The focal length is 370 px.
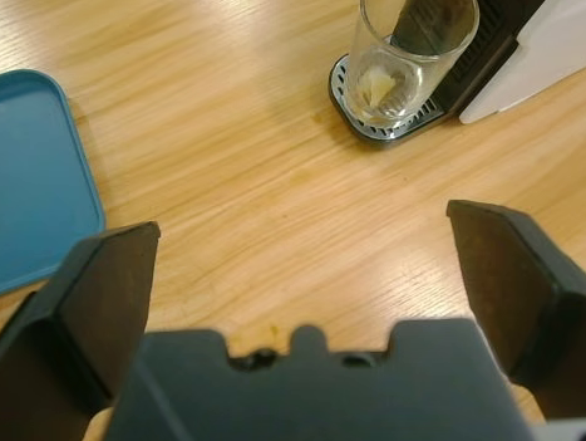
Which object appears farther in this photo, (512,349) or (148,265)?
(148,265)

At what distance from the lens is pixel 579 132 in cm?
34.6

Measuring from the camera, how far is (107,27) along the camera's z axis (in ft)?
1.108

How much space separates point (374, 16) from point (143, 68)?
19.3 centimetres

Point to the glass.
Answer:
(410, 44)

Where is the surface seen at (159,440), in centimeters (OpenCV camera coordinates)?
(-1.6, 2.7, 4.4)

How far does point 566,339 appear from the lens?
0.072 m

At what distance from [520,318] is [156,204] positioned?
0.891 ft

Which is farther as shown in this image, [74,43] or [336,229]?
[74,43]

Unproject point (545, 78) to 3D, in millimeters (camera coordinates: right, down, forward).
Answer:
(215, -120, 323)

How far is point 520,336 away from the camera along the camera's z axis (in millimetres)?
79

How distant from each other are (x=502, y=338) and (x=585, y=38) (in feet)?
0.967

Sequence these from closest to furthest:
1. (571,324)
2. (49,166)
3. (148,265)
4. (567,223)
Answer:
1. (571,324)
2. (148,265)
3. (49,166)
4. (567,223)

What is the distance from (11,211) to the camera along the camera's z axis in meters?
0.285

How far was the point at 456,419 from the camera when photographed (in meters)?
0.043

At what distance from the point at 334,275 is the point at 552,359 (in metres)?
0.219

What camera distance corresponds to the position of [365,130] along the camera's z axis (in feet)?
0.989

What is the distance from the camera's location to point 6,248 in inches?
10.90
